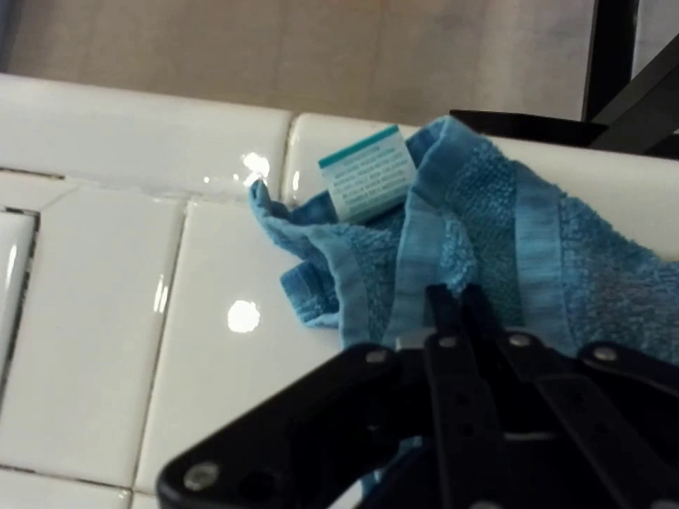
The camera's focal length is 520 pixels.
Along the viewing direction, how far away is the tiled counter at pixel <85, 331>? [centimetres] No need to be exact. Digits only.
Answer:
20
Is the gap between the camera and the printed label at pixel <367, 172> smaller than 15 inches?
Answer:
yes
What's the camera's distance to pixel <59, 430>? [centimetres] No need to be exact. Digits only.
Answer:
20
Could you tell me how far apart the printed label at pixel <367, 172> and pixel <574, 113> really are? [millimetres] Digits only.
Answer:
1123
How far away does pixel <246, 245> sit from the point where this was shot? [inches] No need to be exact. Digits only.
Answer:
8
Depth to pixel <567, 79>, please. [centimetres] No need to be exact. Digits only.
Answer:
115
